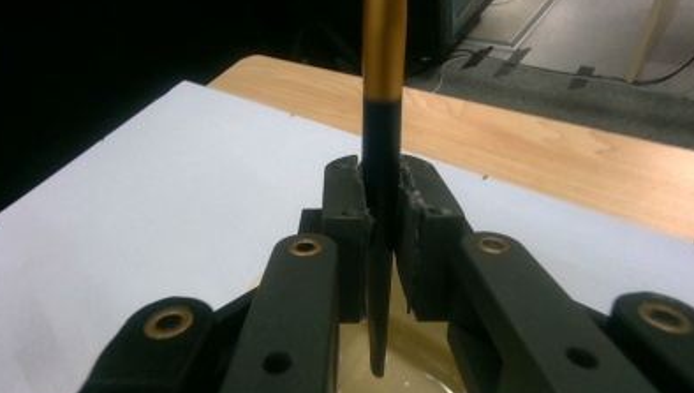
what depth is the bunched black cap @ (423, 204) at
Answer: no bunched black cap in view
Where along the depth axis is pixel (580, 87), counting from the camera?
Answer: 129.9 centimeters
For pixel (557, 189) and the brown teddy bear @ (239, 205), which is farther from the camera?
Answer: no brown teddy bear visible
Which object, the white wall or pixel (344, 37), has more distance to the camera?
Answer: not visible
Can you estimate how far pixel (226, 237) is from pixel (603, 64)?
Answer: 153.0 centimeters
